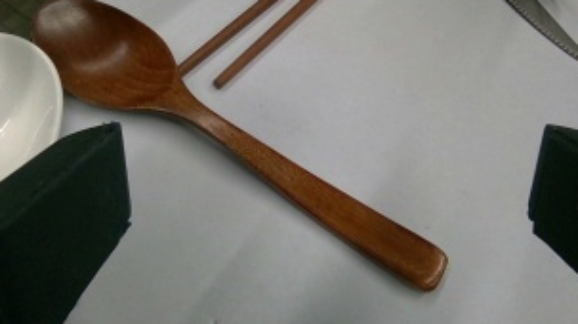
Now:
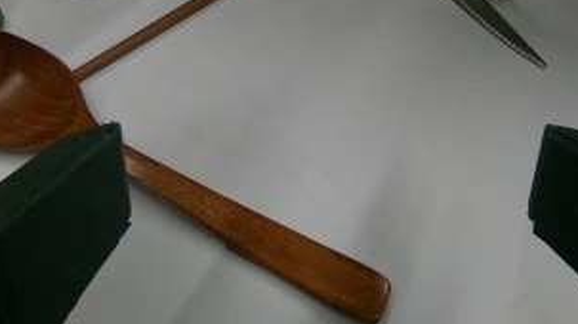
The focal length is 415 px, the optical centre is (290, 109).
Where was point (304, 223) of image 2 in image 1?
[365, 197]
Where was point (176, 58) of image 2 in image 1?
[245, 42]
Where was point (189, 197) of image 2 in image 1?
[265, 166]
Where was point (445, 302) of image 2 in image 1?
[495, 274]
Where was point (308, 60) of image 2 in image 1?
[366, 49]
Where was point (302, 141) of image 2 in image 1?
[362, 124]
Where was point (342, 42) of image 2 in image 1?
[397, 34]
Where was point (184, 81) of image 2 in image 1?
[253, 63]
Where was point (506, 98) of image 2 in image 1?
[555, 93]
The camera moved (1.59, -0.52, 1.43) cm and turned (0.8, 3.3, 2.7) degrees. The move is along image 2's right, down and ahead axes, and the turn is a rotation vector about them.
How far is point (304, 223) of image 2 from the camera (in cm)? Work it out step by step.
Same point in image 1: (365, 197)
Lens distortion: small
Corrected for the turn = (365, 197) rotated by (-0.8, -3.3, -2.7) degrees = (345, 199)
Disparity in x = 345 − 304 = 41 px
Pixels from centre = 345 − 290 = 55 px
Depth = (focal length × move right − pixels from centre × move ahead) / disparity = (415 × 1.59 − 55 × 1.43) / 41 = (659.85 − 78.65) / 41 = 581.2 / 41 = 14.2 cm
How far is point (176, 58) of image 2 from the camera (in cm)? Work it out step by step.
Same point in image 1: (245, 42)
Lens distortion: small
Corrected for the turn = (245, 42) rotated by (-0.8, -3.3, -2.7) degrees = (218, 50)
Disparity in x = 218 − 176 = 42 px
Pixels from centre = 218 − 290 = -72 px
Depth = (focal length × move right − pixels from centre × move ahead) / disparity = (415 × 1.59 − (-72) × 1.43) / 42 = (659.85 − (-102.96)) / 42 = 762.81 / 42 = 18.2 cm
